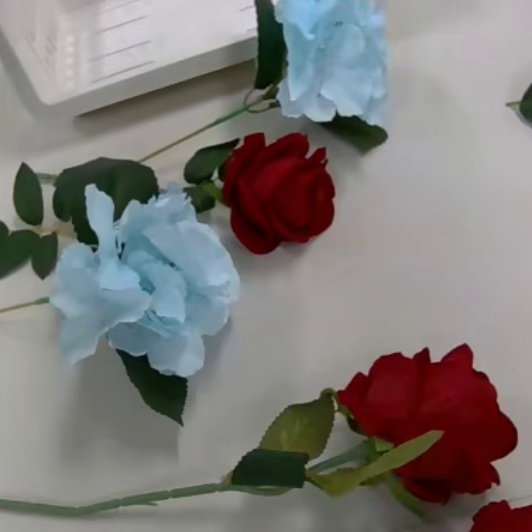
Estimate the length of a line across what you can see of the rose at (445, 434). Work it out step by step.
Real span ≈ 7.8 cm
Edges: (391, 355), (483, 489)
Apparent span = √((483 − 391)² + (489 − 355)²) = 163 px
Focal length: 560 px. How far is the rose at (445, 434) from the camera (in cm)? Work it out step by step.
Depth = focal length × real span / apparent span = 560 × 7.8 / 163 = 26.8 cm
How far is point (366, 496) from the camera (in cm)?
30.7
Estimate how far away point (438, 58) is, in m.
0.50
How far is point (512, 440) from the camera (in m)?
0.25
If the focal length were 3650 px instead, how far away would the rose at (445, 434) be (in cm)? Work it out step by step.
Depth = focal length × real span / apparent span = 3650 × 7.8 / 163 = 174.7 cm
